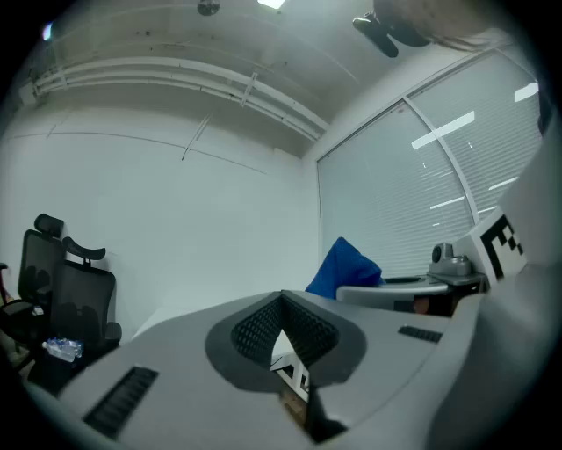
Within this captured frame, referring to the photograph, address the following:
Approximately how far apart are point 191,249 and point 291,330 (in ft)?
3.52

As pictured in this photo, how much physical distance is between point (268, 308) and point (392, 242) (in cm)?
92.5

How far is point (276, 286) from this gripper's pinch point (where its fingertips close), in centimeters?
118.8

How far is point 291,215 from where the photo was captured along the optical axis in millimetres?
1441

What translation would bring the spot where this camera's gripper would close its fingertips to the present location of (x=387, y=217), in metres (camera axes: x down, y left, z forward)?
(-0.102, -0.688, 0.625)

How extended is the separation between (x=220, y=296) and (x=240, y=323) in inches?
43.55

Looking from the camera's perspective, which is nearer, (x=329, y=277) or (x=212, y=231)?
(x=329, y=277)

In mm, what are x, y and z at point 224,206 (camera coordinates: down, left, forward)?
(-157, 497, 1098)

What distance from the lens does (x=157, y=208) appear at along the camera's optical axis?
814 mm

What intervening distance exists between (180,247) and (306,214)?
1.23 meters

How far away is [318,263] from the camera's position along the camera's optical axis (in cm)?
118.0

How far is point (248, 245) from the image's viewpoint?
1.13 meters

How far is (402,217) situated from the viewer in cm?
64.9

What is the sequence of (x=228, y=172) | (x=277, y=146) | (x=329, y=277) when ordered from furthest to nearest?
(x=277, y=146)
(x=228, y=172)
(x=329, y=277)

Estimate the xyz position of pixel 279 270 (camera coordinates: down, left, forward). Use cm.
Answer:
(43.3, 1.7, 123.0)

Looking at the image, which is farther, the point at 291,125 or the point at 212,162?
the point at 291,125

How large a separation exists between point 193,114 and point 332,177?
1695mm

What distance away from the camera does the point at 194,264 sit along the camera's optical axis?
88.6cm

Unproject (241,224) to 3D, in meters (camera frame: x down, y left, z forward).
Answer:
(-0.004, 0.349, 1.146)

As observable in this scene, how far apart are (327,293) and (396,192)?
95.1 centimetres

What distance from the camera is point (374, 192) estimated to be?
2.752 ft

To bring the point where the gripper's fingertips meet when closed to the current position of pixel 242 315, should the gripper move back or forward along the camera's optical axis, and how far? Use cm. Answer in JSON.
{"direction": "back", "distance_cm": 4.3}

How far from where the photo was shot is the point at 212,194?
106.7 centimetres

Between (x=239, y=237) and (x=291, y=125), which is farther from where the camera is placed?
(x=291, y=125)

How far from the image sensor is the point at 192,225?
0.94m

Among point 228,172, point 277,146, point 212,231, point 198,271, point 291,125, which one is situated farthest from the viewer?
point 277,146

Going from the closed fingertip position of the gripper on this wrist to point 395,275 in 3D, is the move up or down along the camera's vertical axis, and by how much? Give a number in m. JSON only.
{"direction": "down", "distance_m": 0.250}
